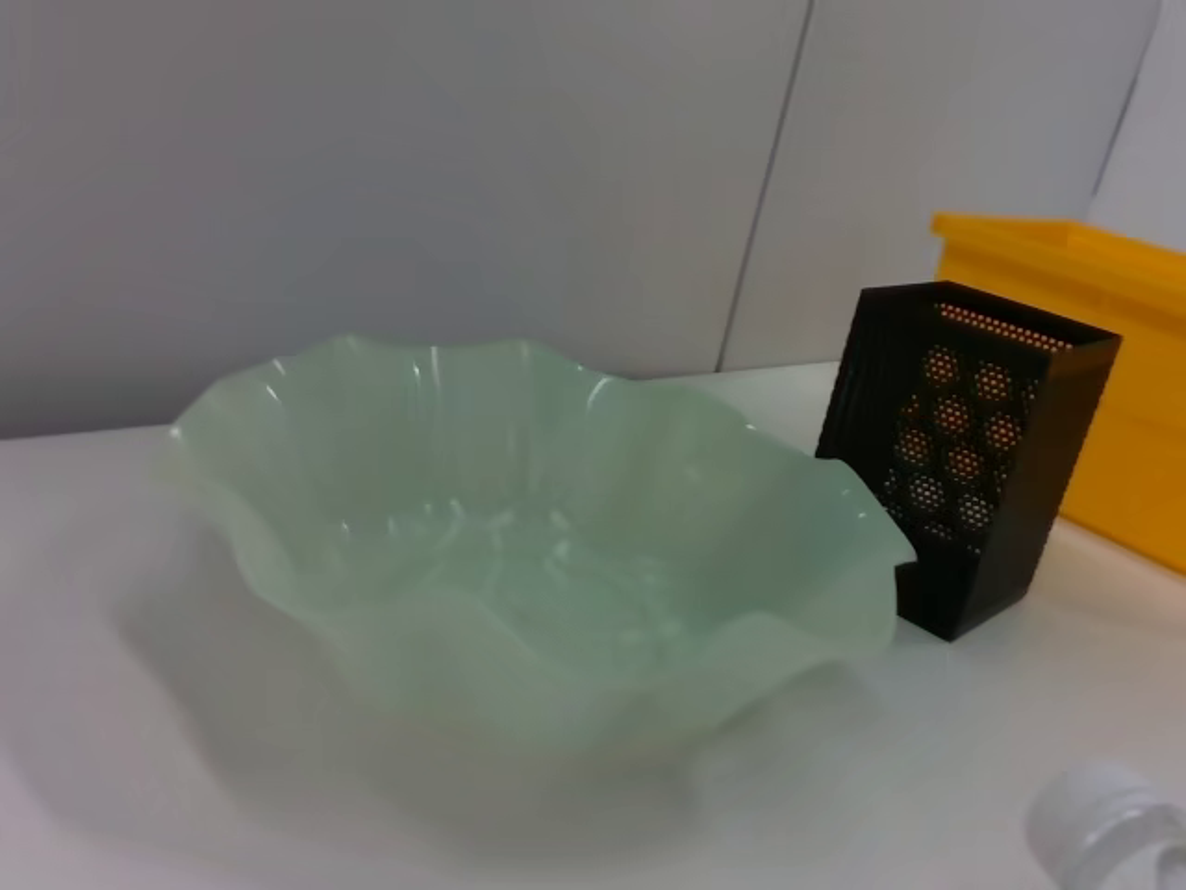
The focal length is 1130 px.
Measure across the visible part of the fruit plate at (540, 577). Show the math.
Real size ≈ 20.4 cm
Opposite edges: (177, 447), (884, 644)
Apparent size = √((884 - 177)² + (644 - 447)²) = 734 px
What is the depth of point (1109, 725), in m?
0.373
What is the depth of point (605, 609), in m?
0.375
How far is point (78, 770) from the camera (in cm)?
26.3
